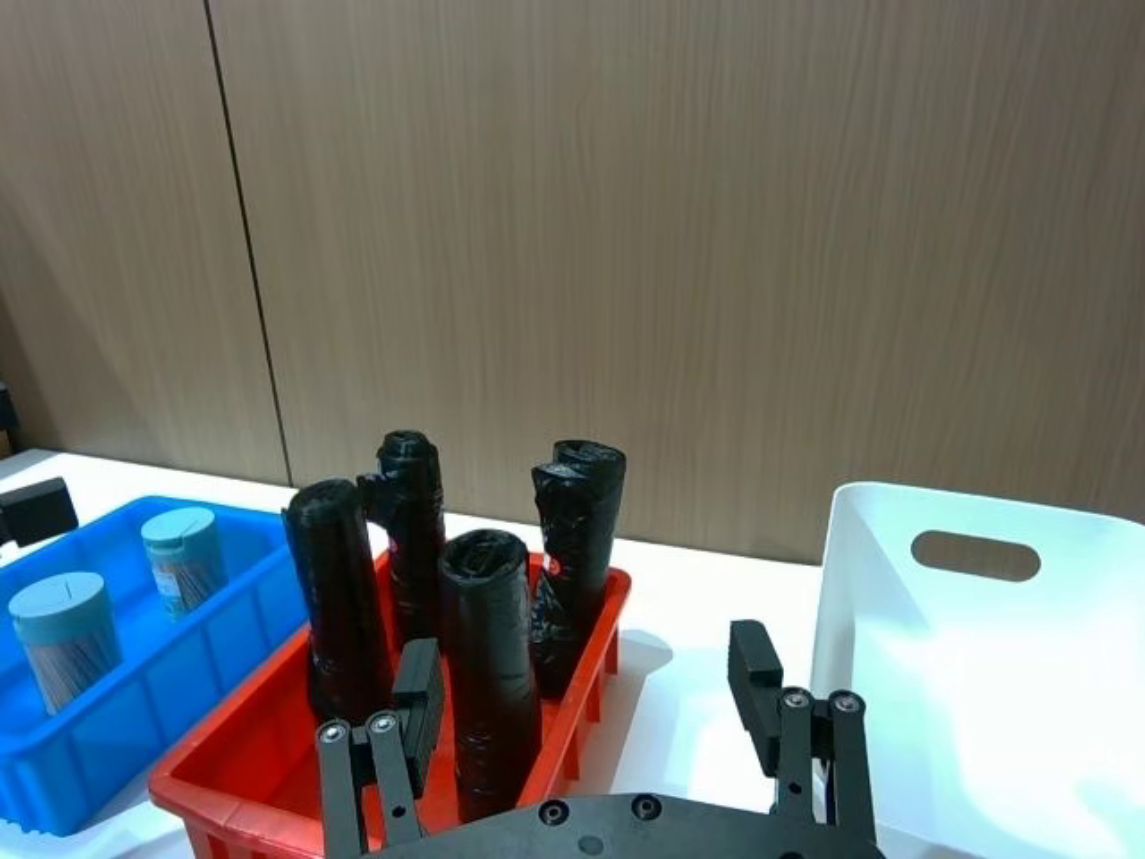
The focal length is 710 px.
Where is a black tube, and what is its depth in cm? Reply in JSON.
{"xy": [347, 675], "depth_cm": 39.3}
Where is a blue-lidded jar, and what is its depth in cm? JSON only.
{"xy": [181, 537], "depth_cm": 49.6}
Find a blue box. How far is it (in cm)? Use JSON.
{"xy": [65, 761], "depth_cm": 35.7}
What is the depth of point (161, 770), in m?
0.321
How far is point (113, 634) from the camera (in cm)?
44.5
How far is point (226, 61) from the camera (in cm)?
61.4
